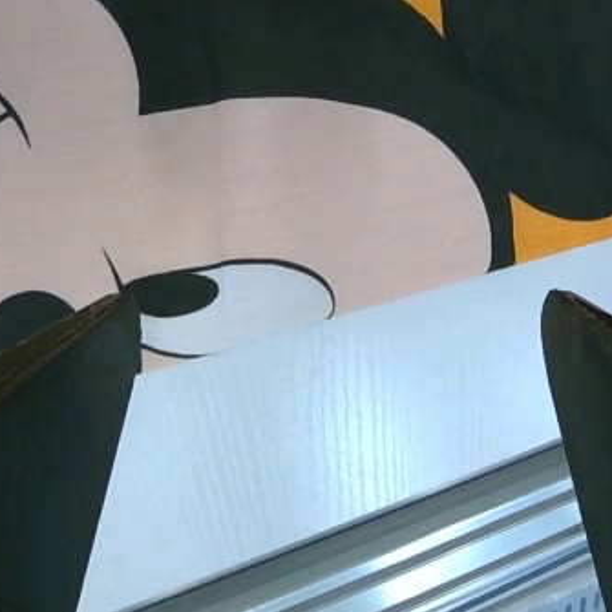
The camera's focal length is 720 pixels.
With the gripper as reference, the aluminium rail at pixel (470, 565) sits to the right.
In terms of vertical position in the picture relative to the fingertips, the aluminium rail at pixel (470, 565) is further down.
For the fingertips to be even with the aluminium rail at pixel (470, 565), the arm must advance 2.1 cm.
